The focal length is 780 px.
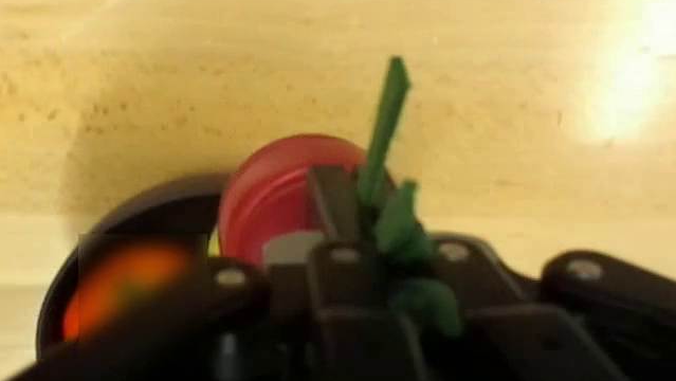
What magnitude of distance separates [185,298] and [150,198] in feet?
0.825

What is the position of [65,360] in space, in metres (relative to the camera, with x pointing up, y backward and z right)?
(-0.023, -0.099, -0.036)

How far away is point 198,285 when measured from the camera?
0.121m

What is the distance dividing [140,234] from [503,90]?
0.602 feet

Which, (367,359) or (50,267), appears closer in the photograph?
(367,359)

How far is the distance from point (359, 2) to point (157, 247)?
0.478ft

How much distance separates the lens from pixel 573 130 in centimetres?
39.1

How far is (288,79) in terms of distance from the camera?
36.3 centimetres

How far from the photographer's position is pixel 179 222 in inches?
14.09

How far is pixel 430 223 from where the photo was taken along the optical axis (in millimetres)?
399

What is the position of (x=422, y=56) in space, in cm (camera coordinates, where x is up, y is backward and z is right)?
(6.2, -36.8, 3.8)

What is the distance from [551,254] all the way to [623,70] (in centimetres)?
9.7

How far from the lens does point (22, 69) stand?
1.128ft

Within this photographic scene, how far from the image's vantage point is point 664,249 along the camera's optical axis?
423 mm

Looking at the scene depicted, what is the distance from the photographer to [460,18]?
1.195 feet

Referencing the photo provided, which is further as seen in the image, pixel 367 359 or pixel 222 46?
pixel 222 46

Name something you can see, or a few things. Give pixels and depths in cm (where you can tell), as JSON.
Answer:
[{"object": "red fruit", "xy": [278, 181]}, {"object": "bowl", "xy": [114, 214], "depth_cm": 35.6}]

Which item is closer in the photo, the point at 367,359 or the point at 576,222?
the point at 367,359
